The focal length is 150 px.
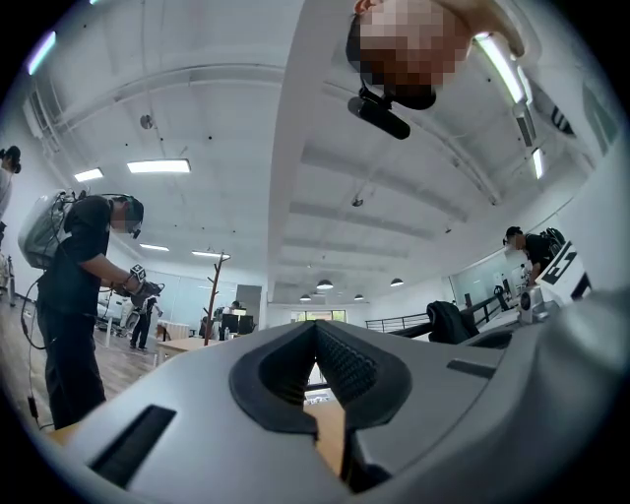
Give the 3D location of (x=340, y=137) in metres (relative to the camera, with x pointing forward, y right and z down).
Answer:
(2.105, 0.427, -1.884)

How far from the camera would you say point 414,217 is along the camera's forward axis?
3.990 m

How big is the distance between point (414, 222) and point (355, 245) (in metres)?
2.197

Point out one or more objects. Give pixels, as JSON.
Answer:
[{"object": "person", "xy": [77, 296]}]

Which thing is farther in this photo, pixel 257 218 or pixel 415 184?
pixel 257 218

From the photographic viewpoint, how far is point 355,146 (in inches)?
88.24

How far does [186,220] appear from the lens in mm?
3718

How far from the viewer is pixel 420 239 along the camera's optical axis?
16.975 feet

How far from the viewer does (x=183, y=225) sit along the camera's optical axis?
3896mm

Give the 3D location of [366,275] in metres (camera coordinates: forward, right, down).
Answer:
(7.687, 2.808, 1.329)

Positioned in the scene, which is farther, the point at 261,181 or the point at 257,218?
the point at 257,218

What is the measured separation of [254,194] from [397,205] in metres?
3.622

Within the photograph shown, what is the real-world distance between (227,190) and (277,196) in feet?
8.165

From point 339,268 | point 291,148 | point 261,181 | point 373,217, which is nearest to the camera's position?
point 291,148

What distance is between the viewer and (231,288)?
506.0cm

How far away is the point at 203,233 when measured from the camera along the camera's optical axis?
4.385 meters

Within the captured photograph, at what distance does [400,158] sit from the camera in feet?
7.814

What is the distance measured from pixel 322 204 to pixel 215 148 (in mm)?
2602
